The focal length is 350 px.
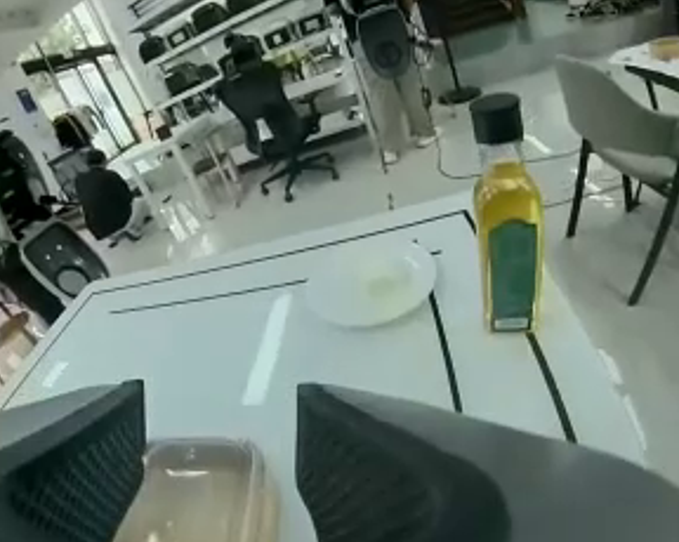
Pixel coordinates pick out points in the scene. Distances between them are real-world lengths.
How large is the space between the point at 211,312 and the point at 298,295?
0.14m

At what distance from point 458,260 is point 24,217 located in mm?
1898

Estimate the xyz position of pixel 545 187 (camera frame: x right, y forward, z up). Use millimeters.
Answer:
(1126, 1905, 405)

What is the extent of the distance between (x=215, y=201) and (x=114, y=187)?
3.262 feet

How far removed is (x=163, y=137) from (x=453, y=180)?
7.395 ft

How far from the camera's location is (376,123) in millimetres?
2779

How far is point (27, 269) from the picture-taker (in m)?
1.32

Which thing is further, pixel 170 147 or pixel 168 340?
pixel 170 147

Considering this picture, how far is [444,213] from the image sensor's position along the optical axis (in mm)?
531

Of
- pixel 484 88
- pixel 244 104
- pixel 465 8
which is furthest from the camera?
pixel 465 8

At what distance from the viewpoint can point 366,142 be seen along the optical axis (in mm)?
3238

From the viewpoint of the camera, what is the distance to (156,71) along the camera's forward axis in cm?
295.7

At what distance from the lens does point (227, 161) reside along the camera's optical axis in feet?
9.71

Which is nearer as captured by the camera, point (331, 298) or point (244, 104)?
point (331, 298)

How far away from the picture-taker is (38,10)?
2.52m

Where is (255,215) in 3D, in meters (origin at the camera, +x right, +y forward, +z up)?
(-0.646, 2.754, 0.431)

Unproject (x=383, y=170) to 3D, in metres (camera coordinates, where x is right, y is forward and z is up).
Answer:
(0.346, 2.698, 0.736)

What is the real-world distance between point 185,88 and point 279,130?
147.1 centimetres

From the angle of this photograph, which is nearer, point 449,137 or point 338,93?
point 449,137

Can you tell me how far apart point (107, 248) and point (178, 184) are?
4.478 ft

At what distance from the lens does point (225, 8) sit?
8.582 ft

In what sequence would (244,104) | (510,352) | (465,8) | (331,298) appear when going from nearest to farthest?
(510,352), (331,298), (244,104), (465,8)

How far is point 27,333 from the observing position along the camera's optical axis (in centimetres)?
174.6
